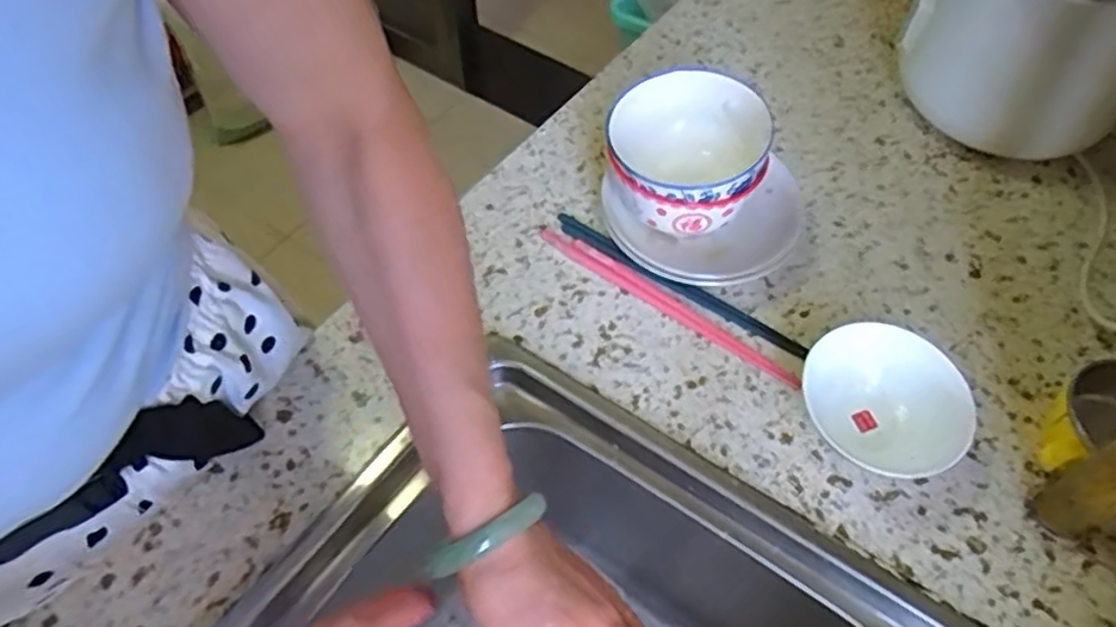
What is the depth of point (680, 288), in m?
0.595
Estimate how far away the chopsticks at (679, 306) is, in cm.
58.8
